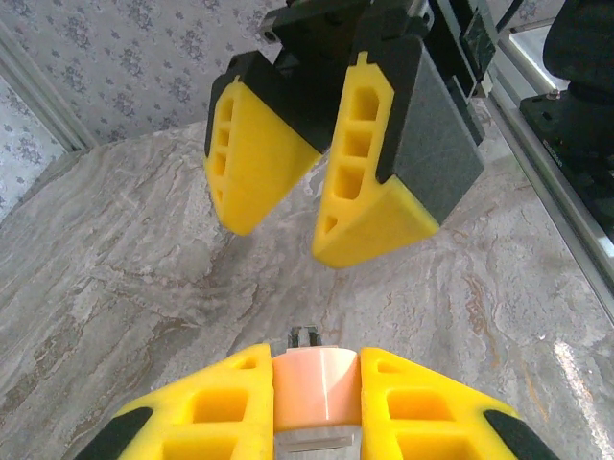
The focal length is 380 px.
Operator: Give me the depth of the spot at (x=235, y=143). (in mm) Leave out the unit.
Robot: 159
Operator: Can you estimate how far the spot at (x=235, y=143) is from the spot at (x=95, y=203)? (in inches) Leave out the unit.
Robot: 18.6
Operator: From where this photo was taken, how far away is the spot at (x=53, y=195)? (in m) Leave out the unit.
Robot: 0.589
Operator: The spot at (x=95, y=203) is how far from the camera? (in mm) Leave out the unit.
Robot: 539
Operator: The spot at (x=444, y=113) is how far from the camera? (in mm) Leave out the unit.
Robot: 111
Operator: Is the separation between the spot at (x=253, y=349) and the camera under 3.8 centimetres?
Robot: Nope.
